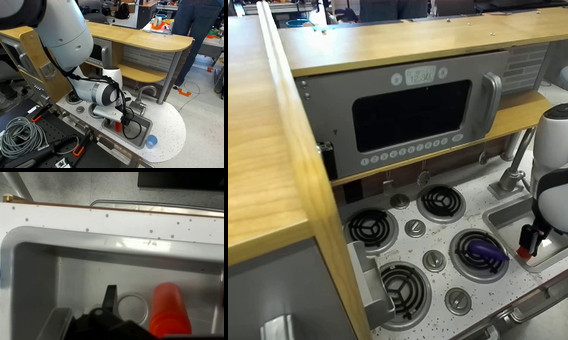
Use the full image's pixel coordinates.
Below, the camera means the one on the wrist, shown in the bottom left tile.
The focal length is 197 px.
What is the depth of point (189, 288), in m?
0.21
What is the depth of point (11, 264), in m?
0.19
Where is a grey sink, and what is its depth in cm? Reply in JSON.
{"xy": [79, 238], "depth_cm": 16.9}
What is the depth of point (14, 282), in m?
0.20
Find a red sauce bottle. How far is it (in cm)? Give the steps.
Position in the image: (169, 309)
Opposite edges: (151, 311), (185, 308)
Span in the image = √((185 − 151)² + (311 − 308)²) = 34 px
Physical span ≈ 2.7 cm
Depth = focal length × physical span ÷ span in the image = 197 × 2.7 ÷ 34 = 15.6 cm
